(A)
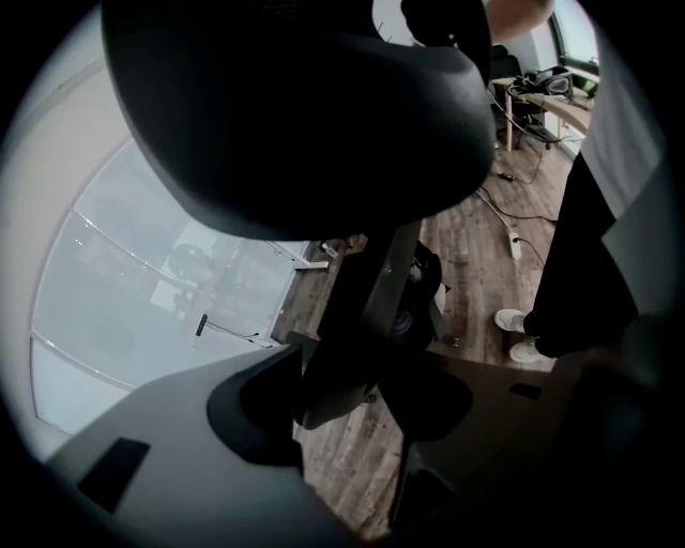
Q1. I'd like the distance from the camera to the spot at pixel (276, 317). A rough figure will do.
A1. 70 inches

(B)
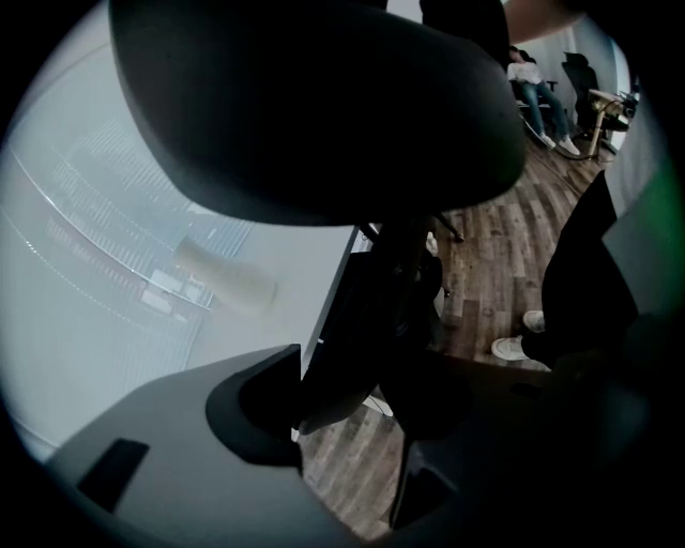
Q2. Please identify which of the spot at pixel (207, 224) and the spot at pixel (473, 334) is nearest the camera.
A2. the spot at pixel (207, 224)

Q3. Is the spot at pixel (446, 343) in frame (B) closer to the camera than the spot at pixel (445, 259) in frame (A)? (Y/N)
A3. Y

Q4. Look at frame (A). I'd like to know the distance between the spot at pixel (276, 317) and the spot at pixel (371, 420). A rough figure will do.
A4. 56 inches

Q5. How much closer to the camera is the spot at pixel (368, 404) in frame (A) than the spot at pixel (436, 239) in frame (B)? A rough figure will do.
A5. 11 inches

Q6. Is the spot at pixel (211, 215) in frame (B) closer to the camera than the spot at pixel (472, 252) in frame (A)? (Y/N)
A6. Y

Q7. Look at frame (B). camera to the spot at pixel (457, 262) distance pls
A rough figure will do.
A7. 38 inches

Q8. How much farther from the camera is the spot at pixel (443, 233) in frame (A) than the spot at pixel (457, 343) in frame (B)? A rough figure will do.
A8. 14 inches

